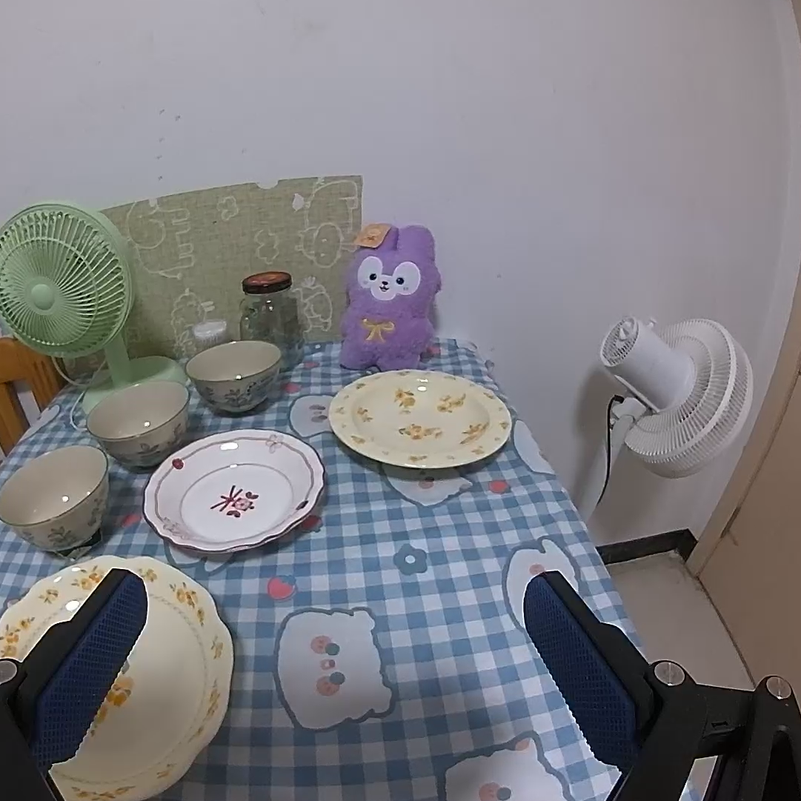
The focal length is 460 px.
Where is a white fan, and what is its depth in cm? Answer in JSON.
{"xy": [690, 379], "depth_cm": 57.0}
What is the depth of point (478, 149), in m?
0.568
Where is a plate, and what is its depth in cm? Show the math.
Location: (405, 419)
Endpoints: (329, 413), (511, 425)
Size in pixels = sqrt((511 - 329)^2 + (425 - 413)^2) = 182 px
Actual size ≈ 20.4 cm
Depth = focal length * actual size / size in pixels = 460 * 20.4 / 182 = 51.6 cm
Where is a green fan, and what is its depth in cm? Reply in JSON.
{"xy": [60, 278], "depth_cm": 43.8}
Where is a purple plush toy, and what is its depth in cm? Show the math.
Location: (393, 281)
Endpoints: (348, 292), (432, 303)
Size in pixels = sqrt((432 - 348)^2 + (303 - 292)^2) = 85 px
Actual size ≈ 12.2 cm
Depth = focal length * actual size / size in pixels = 460 * 12.2 / 85 = 66.0 cm
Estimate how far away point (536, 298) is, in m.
0.714
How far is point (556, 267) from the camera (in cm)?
68.0
